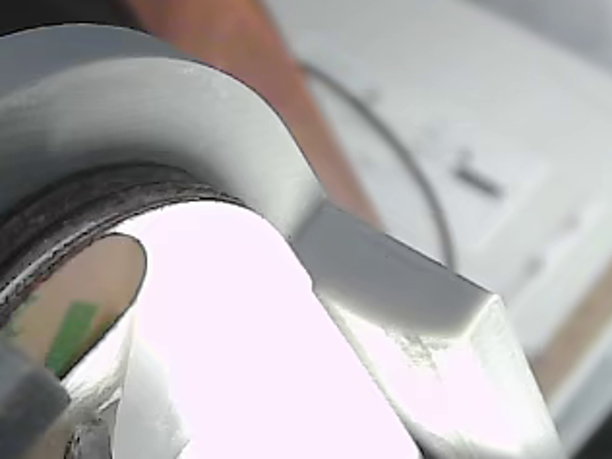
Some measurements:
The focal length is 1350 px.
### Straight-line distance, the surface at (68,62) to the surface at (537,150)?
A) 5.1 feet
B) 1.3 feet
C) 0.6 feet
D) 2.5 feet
A

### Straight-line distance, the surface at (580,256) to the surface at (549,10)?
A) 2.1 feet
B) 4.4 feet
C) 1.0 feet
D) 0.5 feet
A

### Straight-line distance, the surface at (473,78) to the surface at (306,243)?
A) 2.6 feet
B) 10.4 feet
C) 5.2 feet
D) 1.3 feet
C

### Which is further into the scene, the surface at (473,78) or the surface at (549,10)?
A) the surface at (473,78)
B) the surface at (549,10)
B

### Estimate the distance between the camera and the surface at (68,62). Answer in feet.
0.3 feet

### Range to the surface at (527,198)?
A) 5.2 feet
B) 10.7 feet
A

